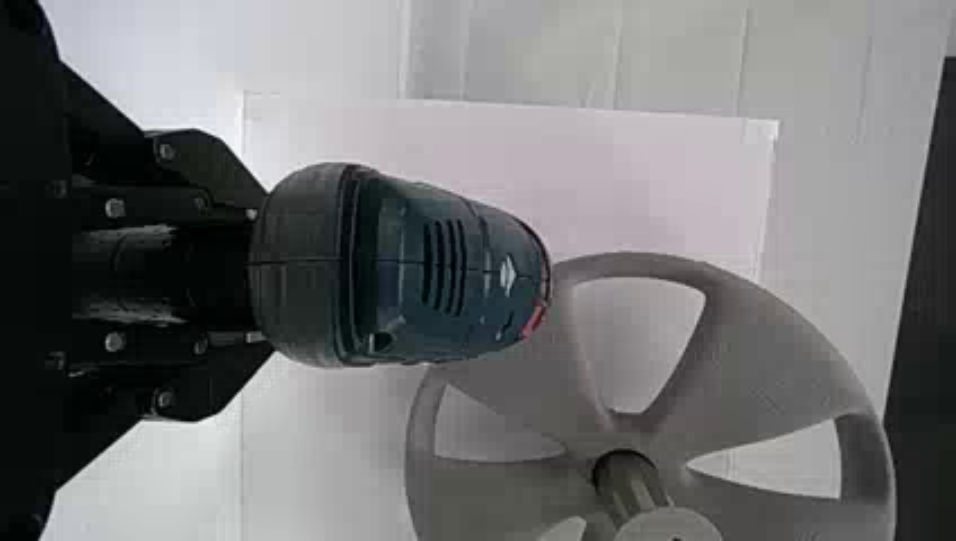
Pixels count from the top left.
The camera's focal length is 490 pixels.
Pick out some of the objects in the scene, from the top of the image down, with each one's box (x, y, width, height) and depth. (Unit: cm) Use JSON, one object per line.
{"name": "white paper sheet", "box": [244, 97, 532, 444], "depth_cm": 40.3}
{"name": "gray plastic fan wheel", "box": [406, 252, 489, 289], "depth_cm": 26.7}

